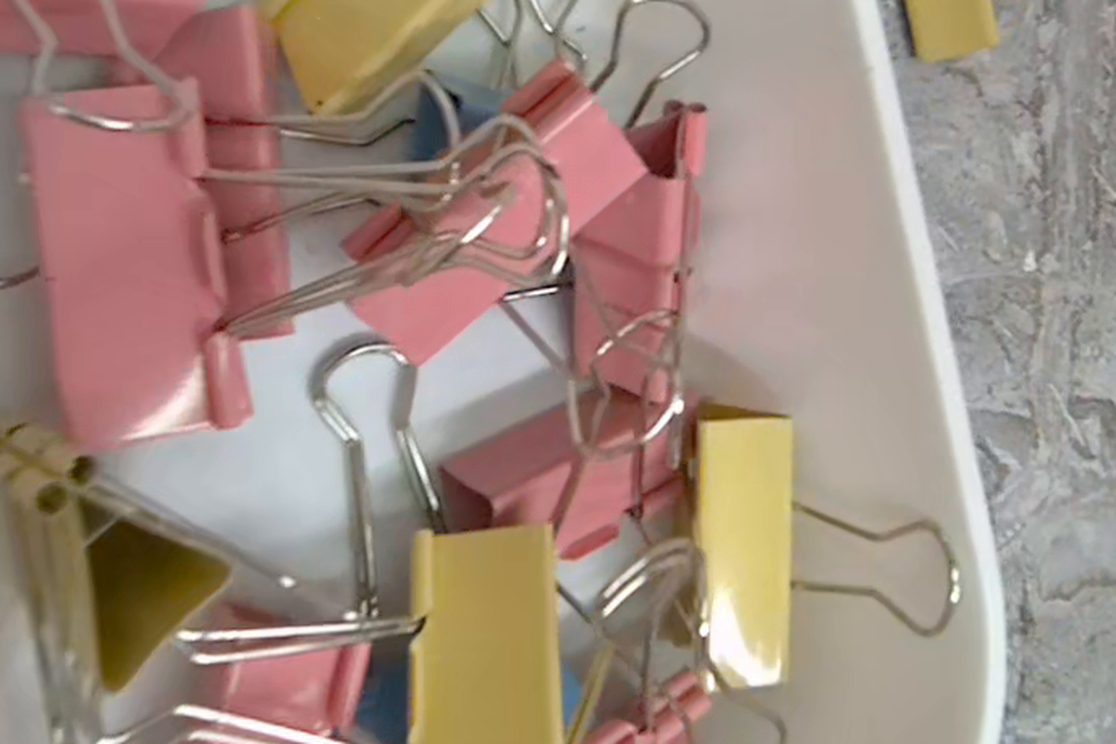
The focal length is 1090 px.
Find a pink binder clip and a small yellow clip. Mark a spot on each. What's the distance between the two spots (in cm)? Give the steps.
Pink binder clip: at (421, 316), depth ≈ 18.3 cm
Small yellow clip: at (486, 714), depth ≈ 17.5 cm
Offset across the image ≈ 6.0 cm
Depth offset = 18.3 − 17.5 = 0.8 cm
Distance = √(offset across the image² + depth offset²) = √(6.0² + 0.8²) = 6.1 cm
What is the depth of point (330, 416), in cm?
19.5
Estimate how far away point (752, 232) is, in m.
0.207
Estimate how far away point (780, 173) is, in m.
0.198
